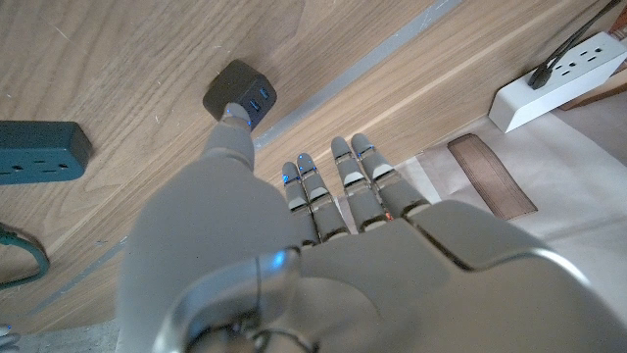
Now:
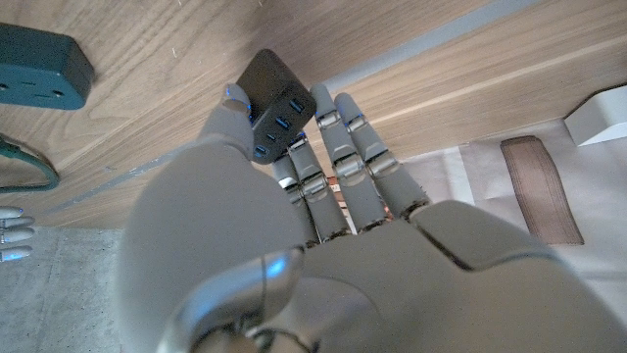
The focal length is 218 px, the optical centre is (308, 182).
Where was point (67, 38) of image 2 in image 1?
[72, 123]
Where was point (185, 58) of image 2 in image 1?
[166, 122]
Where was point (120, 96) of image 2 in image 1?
[112, 165]
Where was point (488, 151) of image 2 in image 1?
[439, 153]
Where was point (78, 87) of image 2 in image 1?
[80, 159]
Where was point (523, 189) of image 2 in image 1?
[476, 177]
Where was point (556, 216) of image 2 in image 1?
[509, 192]
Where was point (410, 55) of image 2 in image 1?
[341, 88]
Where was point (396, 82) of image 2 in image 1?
[338, 111]
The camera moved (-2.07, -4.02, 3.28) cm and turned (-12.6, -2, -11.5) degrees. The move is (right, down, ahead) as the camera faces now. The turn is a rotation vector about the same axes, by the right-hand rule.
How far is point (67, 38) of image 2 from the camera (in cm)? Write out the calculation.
Match in image 1: (72, 123)
Lens distortion: small, but non-square pixels can throw off triangulation
Depth by eye ~ 15.5 cm
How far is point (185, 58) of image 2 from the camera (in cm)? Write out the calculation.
Match in image 1: (166, 122)
Lens distortion: small, but non-square pixels can throw off triangulation
Depth by eye ~ 18.2 cm
